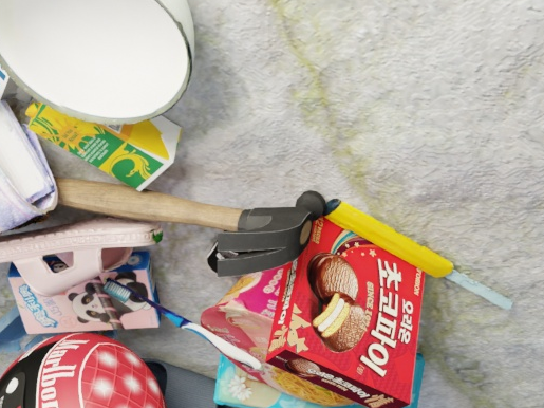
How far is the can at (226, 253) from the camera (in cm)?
95.3
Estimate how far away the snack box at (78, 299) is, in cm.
105.6
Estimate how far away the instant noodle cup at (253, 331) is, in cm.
99.2
